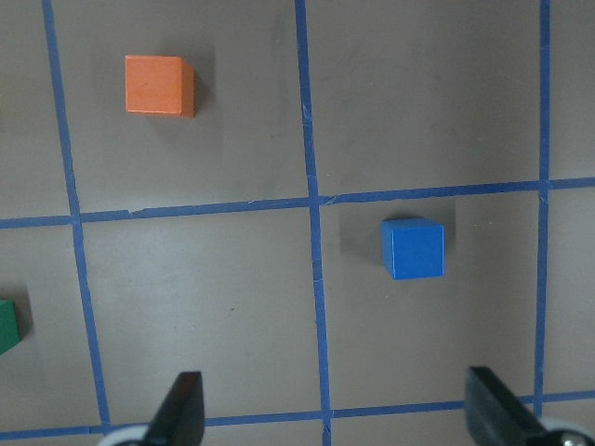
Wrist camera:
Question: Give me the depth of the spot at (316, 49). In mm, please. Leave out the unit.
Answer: 420

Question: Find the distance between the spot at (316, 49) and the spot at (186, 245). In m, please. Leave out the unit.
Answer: 0.238

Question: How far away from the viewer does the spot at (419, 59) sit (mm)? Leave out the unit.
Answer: 422

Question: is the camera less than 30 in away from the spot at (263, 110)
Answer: yes

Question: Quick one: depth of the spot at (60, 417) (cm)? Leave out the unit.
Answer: 47.6

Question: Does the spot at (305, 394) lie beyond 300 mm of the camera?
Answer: yes

